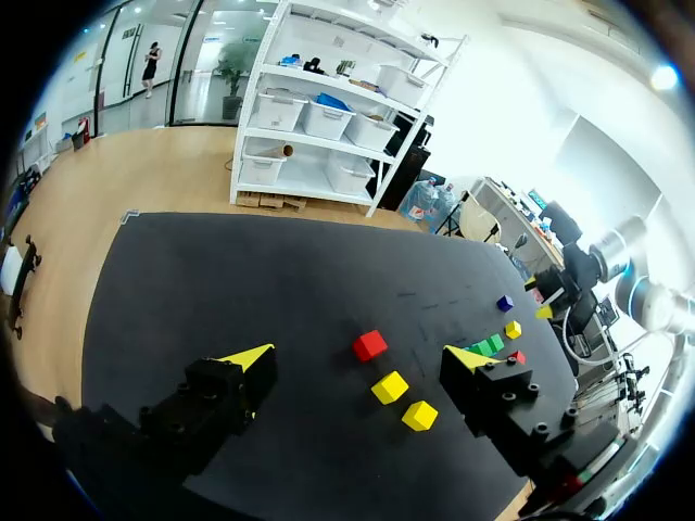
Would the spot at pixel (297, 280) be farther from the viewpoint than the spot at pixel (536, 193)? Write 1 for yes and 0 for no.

0

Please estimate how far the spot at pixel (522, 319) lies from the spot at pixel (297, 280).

64 centimetres.

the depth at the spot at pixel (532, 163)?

238 centimetres.

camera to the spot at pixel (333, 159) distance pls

163 centimetres.

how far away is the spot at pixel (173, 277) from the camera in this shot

24 centimetres.

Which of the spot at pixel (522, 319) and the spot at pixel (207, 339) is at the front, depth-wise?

The spot at pixel (207, 339).

